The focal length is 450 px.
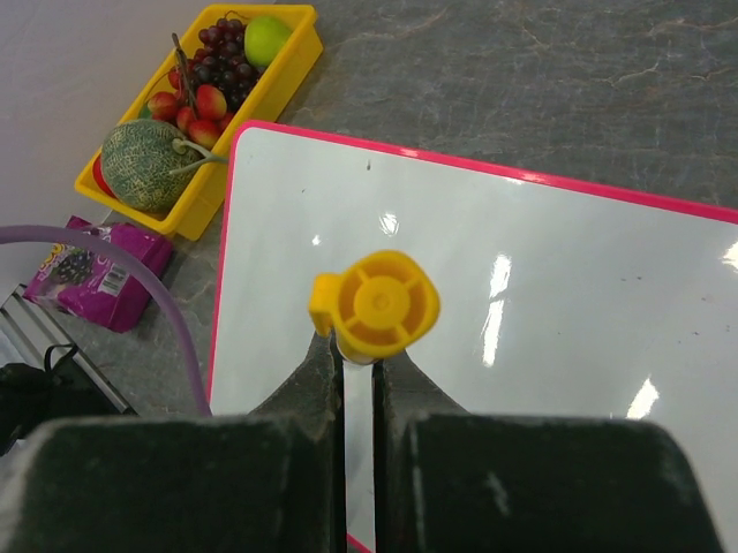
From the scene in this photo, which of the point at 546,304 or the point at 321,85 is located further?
the point at 321,85

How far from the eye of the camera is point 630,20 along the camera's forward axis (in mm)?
484

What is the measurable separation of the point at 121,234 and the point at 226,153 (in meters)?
0.168

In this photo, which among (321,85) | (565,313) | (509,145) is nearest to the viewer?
(565,313)

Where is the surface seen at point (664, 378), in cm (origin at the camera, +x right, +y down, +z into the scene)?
(14.5, 4.9, 21.8)

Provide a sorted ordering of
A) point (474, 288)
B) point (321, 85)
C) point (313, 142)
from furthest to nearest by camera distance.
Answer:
point (321, 85), point (313, 142), point (474, 288)

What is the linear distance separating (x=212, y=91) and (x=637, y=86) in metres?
0.507

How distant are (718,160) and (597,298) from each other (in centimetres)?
27.1

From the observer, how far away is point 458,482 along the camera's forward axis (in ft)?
0.105

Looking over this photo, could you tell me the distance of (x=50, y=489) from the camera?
0.031m

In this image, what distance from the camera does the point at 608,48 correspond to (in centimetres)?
47.9

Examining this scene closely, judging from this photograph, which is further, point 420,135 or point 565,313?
point 420,135

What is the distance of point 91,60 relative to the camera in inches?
26.49

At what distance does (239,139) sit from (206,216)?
0.275m

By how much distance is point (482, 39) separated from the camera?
1.818ft

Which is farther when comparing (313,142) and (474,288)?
(313,142)

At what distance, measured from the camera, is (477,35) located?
0.560 m

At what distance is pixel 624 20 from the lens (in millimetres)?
487

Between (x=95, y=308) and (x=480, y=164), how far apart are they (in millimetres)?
481

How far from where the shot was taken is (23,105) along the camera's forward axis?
63.4 cm

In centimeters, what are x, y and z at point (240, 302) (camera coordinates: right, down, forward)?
(-10.5, 2.1, 37.3)

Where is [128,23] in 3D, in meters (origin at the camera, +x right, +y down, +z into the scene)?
(-0.369, -0.393, 0.690)

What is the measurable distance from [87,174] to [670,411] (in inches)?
29.54
